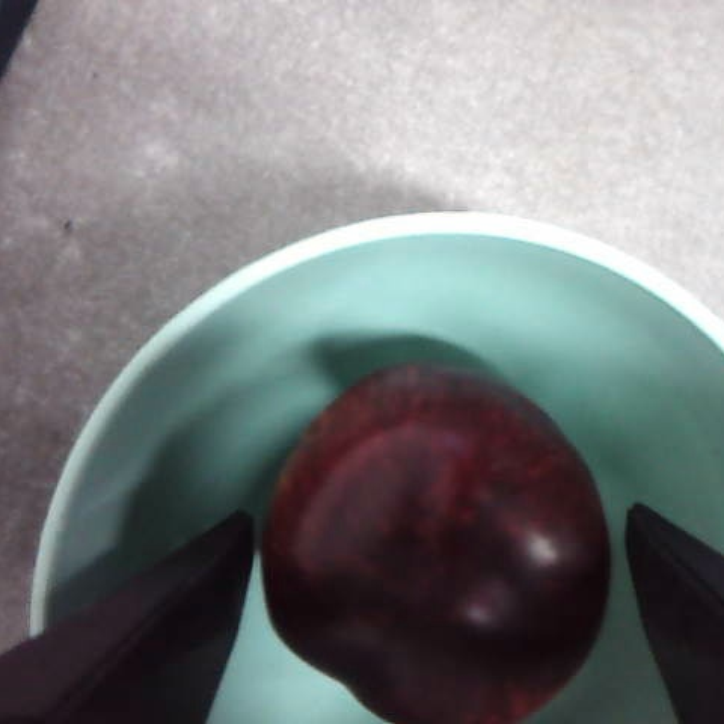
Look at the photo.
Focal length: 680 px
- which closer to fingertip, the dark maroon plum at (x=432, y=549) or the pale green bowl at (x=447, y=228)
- the dark maroon plum
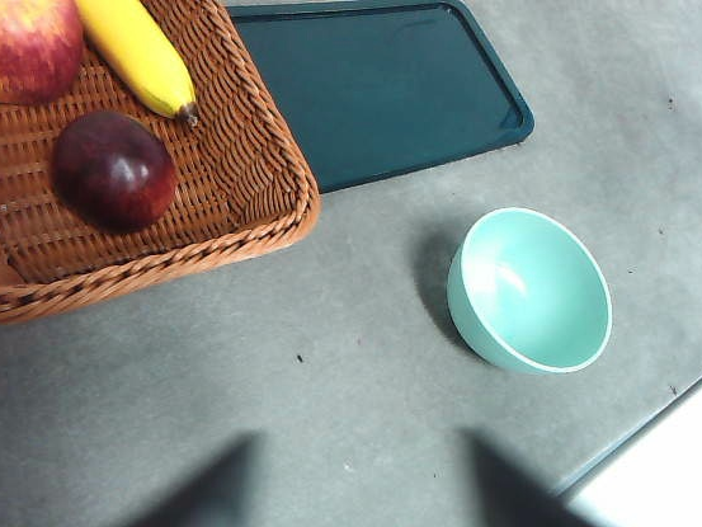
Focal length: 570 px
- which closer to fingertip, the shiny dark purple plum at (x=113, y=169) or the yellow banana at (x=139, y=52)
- the shiny dark purple plum
